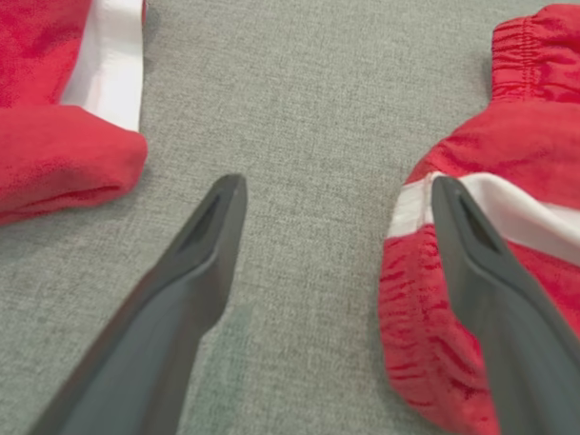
Say the depth of the spot at pixel (344, 317).
14.3 centimetres
What's the distance to the spot at pixel (432, 80) from the camera position?
20.8 centimetres
How far is the spot at pixel (32, 273) to the spot at pixel (537, 220)?
14.2 centimetres
Am I right that the spot at pixel (536, 175) is closer to the camera than the spot at pixel (399, 112), or not?
Yes
